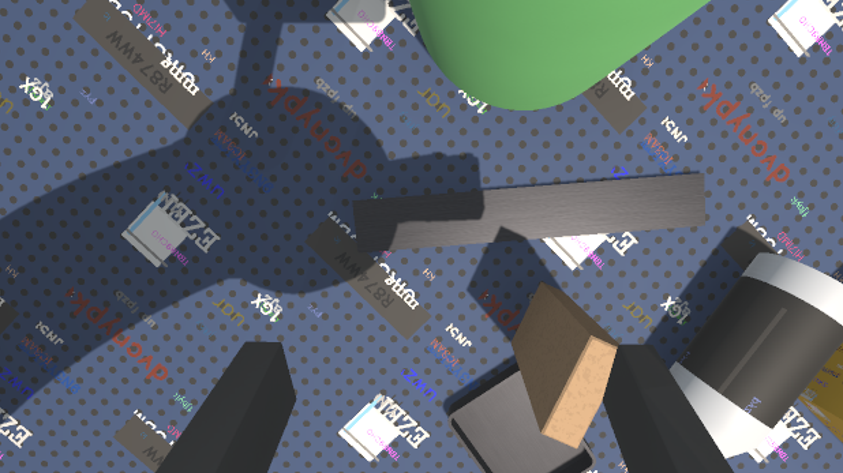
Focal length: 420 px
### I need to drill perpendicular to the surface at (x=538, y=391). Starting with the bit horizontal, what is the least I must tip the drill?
roughly 0°

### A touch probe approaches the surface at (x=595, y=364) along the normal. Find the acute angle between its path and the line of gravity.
roughly 0°

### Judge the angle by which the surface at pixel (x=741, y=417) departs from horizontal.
roughly 10°

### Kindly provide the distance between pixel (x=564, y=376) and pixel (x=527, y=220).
roughly 9.9 centimetres

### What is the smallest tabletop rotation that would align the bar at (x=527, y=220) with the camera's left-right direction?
roughly 5°

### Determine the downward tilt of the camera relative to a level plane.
roughly 82°

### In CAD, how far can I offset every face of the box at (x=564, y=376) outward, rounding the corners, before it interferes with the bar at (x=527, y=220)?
roughly 2.5 centimetres

